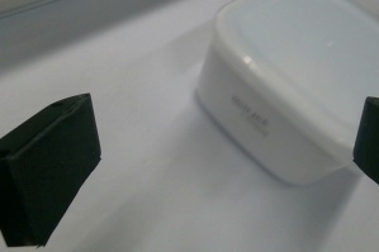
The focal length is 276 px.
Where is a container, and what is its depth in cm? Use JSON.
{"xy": [312, 73], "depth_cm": 14.4}
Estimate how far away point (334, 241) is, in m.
0.165
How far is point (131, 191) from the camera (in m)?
0.150
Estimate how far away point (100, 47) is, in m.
0.199
